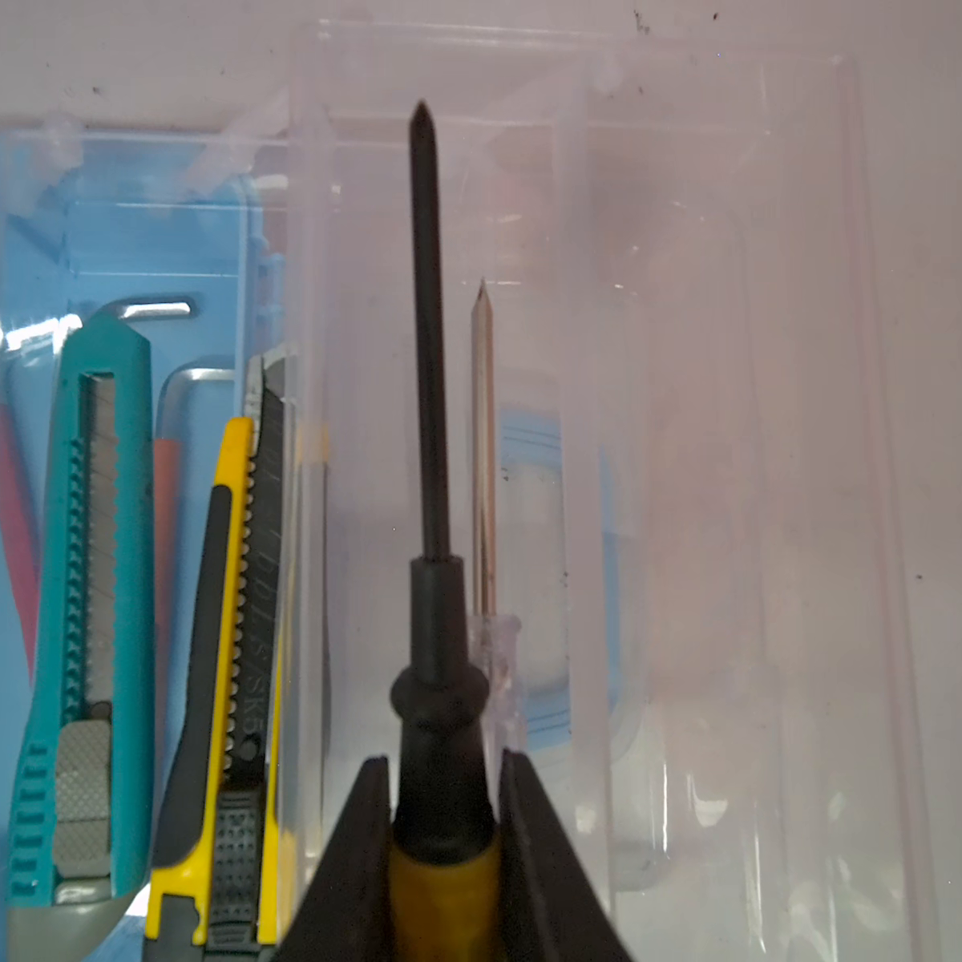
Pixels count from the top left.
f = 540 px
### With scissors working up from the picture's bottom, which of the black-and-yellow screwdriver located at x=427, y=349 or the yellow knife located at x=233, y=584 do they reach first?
the yellow knife

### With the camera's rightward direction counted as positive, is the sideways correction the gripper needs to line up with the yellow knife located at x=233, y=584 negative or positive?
negative

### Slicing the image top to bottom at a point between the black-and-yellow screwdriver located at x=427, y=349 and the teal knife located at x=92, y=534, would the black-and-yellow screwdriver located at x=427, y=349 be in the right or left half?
right

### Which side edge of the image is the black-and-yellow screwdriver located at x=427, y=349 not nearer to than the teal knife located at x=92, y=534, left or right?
left

